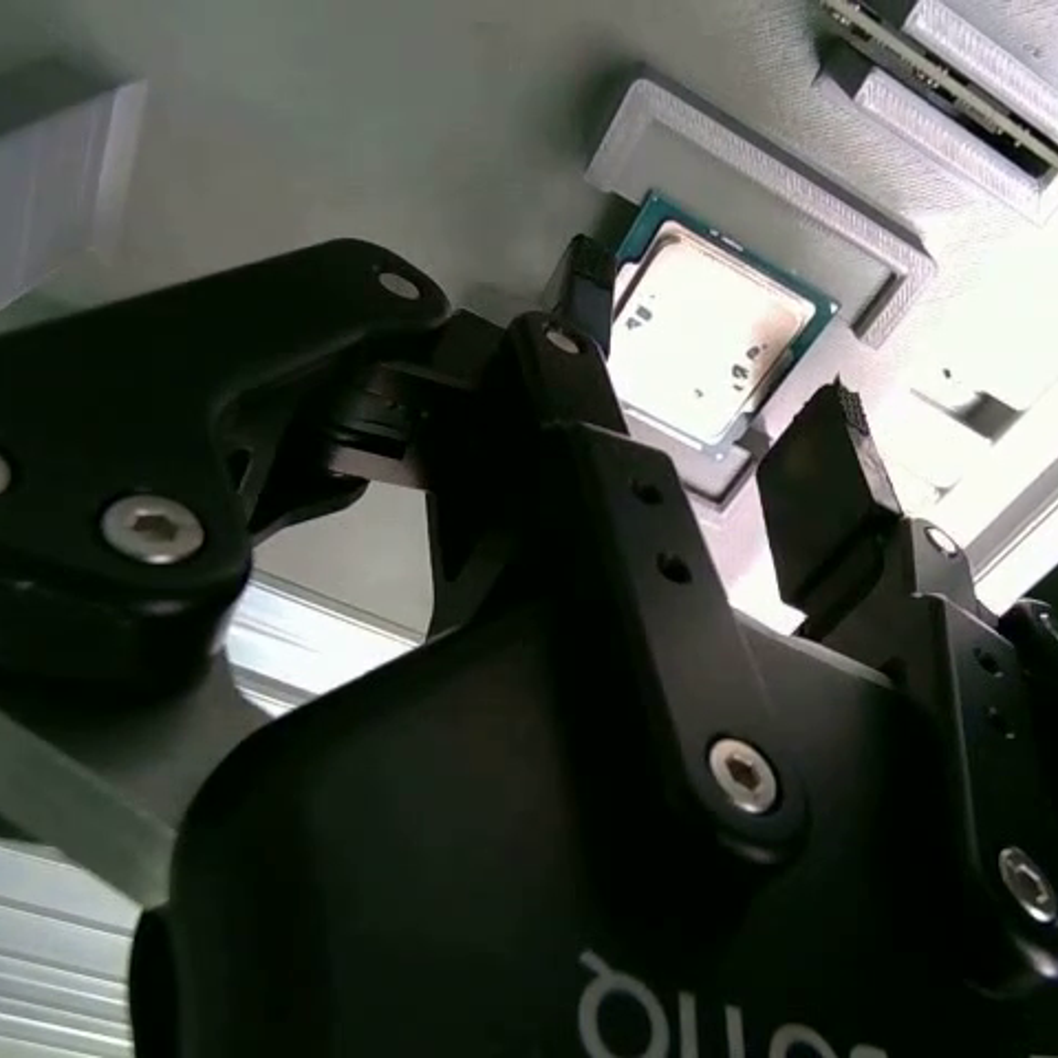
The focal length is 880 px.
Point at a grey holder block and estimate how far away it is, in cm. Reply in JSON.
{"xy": [673, 144], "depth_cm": 13.5}
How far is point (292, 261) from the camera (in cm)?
10.0
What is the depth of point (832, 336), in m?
0.17
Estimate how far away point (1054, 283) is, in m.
0.17
